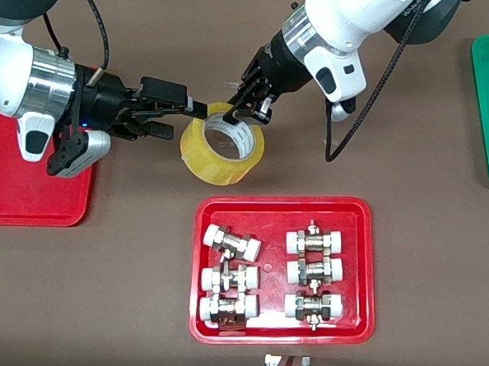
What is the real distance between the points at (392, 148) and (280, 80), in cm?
48.0
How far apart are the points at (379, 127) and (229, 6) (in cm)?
43.3
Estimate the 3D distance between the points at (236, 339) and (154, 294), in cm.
18.0
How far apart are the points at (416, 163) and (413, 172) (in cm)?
2.1
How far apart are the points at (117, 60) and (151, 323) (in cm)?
55.0
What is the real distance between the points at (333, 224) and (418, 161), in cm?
21.7
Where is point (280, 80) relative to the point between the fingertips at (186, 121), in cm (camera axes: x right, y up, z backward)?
13.7, 5.2, 8.2
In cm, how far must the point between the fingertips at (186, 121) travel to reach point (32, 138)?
20.8
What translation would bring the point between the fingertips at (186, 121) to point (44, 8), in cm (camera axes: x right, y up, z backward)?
-9.8, 11.4, 22.1
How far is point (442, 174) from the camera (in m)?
1.085
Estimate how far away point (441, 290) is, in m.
1.013
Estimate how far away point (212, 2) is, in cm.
121.4
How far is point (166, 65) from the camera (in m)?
1.166
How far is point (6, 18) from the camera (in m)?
0.530
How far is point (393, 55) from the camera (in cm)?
117.2
